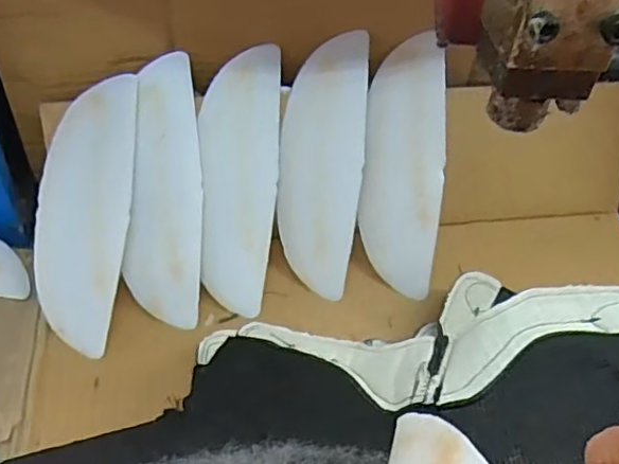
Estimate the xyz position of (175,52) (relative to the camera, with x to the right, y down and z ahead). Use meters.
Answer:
(-0.110, -0.148, 0.523)

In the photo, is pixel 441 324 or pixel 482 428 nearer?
pixel 482 428

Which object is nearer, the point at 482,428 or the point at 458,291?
the point at 482,428

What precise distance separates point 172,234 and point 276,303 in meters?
0.101

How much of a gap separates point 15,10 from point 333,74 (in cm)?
24.1

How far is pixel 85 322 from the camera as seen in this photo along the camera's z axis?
485 millimetres

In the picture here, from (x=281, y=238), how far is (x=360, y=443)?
258 millimetres

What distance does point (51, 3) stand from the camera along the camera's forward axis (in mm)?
466

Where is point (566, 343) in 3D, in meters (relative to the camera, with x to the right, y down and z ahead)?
(0.136, 0.059, 0.332)

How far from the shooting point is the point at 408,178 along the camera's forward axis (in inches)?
21.16

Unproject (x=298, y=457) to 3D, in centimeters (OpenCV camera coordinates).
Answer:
(-0.5, 10.3, 29.1)

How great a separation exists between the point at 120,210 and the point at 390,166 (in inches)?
8.85

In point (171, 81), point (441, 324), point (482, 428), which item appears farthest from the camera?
point (171, 81)

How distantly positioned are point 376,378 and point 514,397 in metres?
0.079

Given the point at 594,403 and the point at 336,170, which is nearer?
the point at 594,403

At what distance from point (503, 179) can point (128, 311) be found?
0.373 metres

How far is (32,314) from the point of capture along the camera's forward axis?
0.499 m

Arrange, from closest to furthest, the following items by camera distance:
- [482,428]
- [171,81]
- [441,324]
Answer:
[482,428] → [441,324] → [171,81]

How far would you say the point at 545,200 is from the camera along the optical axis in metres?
0.623

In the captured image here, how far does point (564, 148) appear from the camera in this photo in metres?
0.613

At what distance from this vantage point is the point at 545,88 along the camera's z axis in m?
0.207

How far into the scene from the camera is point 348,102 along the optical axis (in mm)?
525

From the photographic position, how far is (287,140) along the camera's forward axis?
532 mm
